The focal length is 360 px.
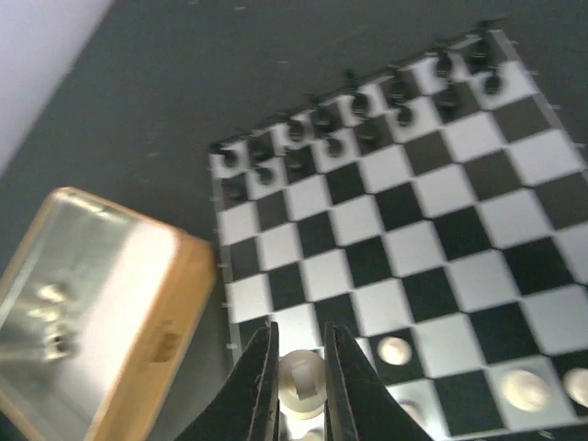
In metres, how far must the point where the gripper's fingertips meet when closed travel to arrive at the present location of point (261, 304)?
0.180

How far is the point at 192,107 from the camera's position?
400 mm

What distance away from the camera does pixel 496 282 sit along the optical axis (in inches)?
8.47

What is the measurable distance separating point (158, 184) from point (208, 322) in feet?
0.534

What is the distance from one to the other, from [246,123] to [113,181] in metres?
0.177

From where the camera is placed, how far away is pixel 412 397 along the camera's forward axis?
0.212 meters

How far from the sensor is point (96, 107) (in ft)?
1.573

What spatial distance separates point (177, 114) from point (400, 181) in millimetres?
271

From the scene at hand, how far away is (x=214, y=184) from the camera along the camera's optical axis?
0.330 m

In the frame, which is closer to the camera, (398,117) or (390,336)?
(390,336)

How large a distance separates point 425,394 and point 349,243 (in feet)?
0.347

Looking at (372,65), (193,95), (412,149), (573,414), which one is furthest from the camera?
(193,95)

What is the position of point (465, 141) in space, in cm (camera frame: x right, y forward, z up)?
(12.3, 25.1, 5.6)

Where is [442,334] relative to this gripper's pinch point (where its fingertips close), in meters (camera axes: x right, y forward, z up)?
(0.090, 0.122, -0.036)

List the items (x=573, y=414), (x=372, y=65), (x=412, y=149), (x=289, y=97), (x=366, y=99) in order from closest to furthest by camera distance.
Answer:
(x=573, y=414), (x=412, y=149), (x=366, y=99), (x=372, y=65), (x=289, y=97)

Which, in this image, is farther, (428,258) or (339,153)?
(339,153)

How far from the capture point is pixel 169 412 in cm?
28.9

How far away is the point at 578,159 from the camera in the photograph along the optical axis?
0.220 meters

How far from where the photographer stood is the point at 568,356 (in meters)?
0.191

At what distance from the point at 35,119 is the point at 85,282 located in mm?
324

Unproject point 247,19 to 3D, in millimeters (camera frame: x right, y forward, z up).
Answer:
(-50, 416, 235)

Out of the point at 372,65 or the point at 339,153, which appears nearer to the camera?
the point at 339,153

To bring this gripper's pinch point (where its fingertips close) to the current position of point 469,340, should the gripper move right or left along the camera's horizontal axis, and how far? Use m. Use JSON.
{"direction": "right", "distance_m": 0.103}

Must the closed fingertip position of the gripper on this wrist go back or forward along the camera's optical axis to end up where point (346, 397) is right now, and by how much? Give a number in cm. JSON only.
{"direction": "back", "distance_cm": 3.7}

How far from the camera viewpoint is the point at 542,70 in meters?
0.261

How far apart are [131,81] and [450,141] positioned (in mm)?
405

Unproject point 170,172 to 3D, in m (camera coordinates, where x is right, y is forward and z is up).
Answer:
(-0.127, 0.380, 0.052)
